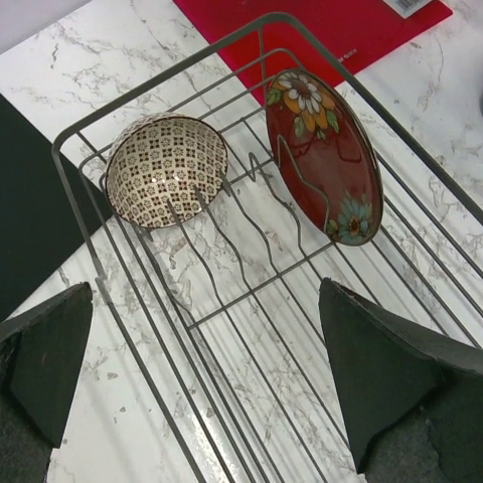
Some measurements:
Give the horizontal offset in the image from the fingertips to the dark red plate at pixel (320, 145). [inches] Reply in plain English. Roughly 3.6 inches right.
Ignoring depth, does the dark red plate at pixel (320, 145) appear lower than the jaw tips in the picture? No.
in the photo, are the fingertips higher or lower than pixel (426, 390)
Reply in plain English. In the photo, the fingertips appear higher than pixel (426, 390).
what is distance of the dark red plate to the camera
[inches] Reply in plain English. 12.5 inches, roughly.
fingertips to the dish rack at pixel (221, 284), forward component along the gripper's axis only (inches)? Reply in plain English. Close to 5.6 inches.
